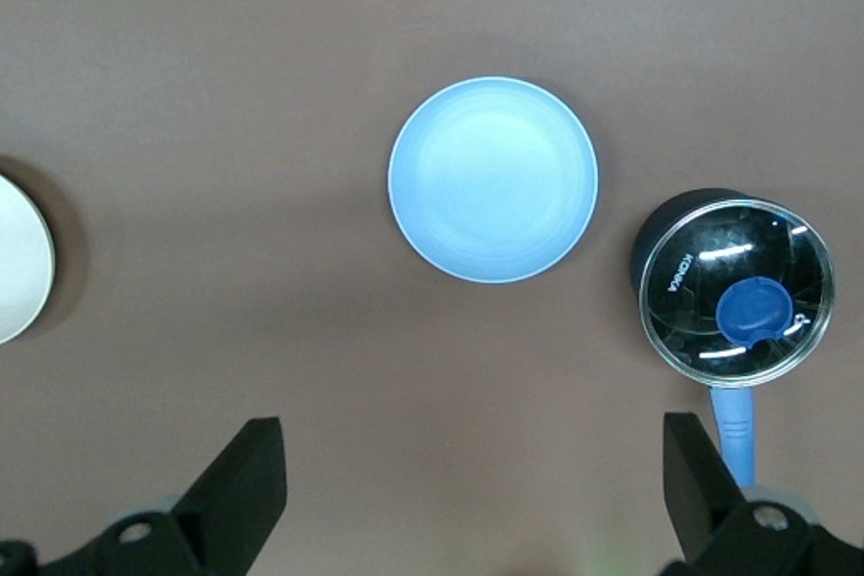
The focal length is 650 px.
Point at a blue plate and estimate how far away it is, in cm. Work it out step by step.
Pixel: (491, 177)
Edges: (388, 179), (596, 179)
Size in pixels = 596 − 388 = 208 px
Physical size ≈ 19.9 cm
Depth = focal length × physical size ÷ size in pixels = 650 × 19.9 ÷ 208 = 62.2 cm
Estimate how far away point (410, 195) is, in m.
0.625
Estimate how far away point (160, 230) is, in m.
0.651
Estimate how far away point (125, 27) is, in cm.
62.1
